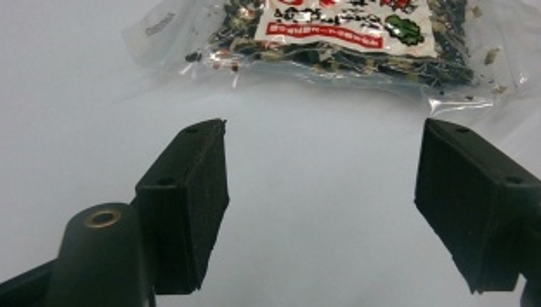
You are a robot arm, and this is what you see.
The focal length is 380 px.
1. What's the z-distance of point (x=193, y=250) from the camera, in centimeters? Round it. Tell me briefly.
Point (x=193, y=250) sits 8 cm from the camera.
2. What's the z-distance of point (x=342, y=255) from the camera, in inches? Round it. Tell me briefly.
Measured from the camera, point (x=342, y=255) is 7 in away.
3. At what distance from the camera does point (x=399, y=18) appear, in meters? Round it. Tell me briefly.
The distance between the lens and point (x=399, y=18) is 0.26 m.
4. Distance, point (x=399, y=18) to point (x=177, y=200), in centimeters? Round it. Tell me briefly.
The estimated distance from point (x=177, y=200) to point (x=399, y=18) is 24 cm.
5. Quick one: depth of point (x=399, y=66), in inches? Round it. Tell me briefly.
The z-distance from the camera to point (x=399, y=66) is 9 in.
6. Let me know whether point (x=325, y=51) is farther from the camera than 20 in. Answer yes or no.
No.
